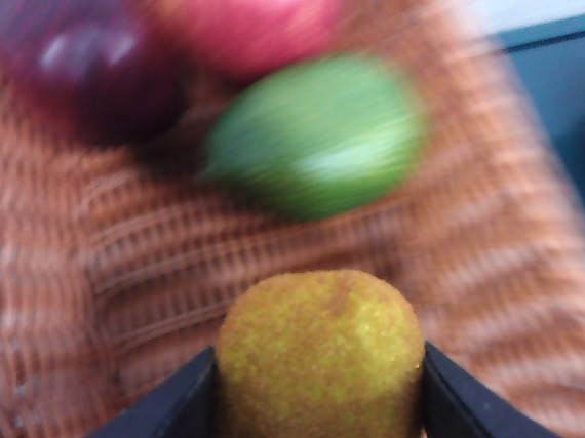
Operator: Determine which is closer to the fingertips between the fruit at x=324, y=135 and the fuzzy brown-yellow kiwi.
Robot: the fuzzy brown-yellow kiwi
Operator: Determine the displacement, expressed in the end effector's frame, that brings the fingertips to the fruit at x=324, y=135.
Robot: right by 0.1 cm; up by 5.1 cm; forward by 5.7 cm
